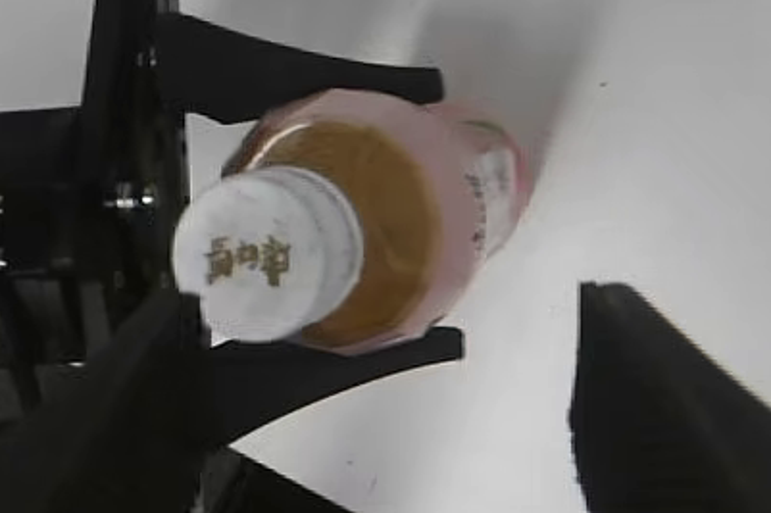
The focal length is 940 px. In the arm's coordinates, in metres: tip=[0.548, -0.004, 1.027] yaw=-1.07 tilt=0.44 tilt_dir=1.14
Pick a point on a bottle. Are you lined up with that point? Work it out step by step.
Bottle: pixel (362, 204)
Spot straight below the gripper: (553, 177)
Error right in the image ~ -0.023 m
Error up in the image ~ 0.010 m (measured parallel to the ground, though from here the point appears below the landing spot)
Image right, in the arm's axes = (cos(yaw), sin(yaw)) = (cos(-1.07), sin(-1.07)) = (0.480, -0.877)
Image up, in the arm's axes = (-sin(yaw), cos(yaw)) = (0.877, 0.480)
Move = error right * image right + error up * image up = -0.023 * (0.480, -0.877) + 0.010 * (0.877, 0.480) = (-0.002, 0.025) m
New position = tip + move = (0.548, -0.004) + (-0.002, 0.025) = (0.546, 0.021) m
Distance to move = sqrt((-0.002)**2 + 0.025**2) = 0.025 m
Lined up (within 0.02 m)? 0.025 >= 0.02, so no
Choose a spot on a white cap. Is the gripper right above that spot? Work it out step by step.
White cap: pixel (268, 244)
Spot straight below the gripper: (553, 177)
Error right in the image ~ -0.030 m
Error up in the image ~ 0.008 m (measured parallel to the ground, though from here the point appears below the landing spot)
Image right, in the arm's axes = (cos(yaw), sin(yaw)) = (cos(-1.07), sin(-1.07)) = (0.480, -0.877)
Image up, in the arm's axes = (-sin(yaw), cos(yaw)) = (0.877, 0.480)
Move = error right * image right + error up * image up = -0.030 * (0.480, -0.877) + 0.008 * (0.877, 0.480) = (-0.007, 0.030) m
New position = tip + move = (0.548, -0.004) + (-0.007, 0.030) = (0.541, 0.026) m
Distance to move = sqrt((-0.007)**2 + 0.030**2) = 0.031 m
Lined up (within 0.02 m)? 0.031 >= 0.02, so no
